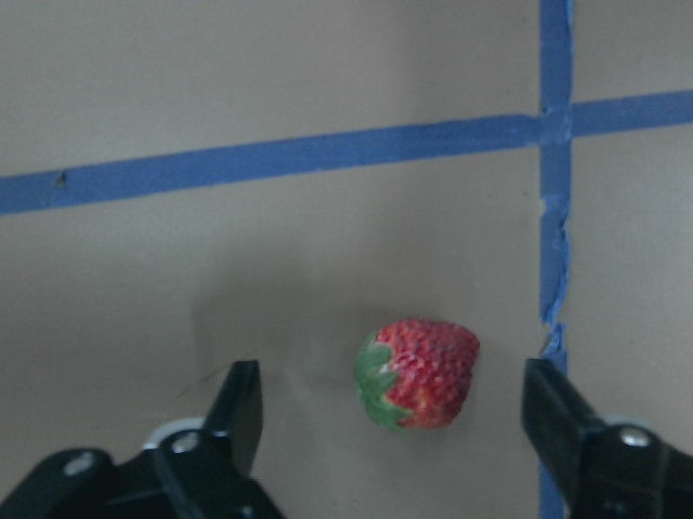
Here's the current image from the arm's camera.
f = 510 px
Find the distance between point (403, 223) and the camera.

0.149 metres

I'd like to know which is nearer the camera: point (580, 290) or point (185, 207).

point (185, 207)

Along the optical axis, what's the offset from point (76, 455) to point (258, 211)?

0.044 metres

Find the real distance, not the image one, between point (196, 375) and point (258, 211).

0.054 metres

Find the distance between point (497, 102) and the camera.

0.144 metres

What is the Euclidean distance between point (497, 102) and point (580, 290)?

0.067 metres

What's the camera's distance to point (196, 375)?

0.153 metres

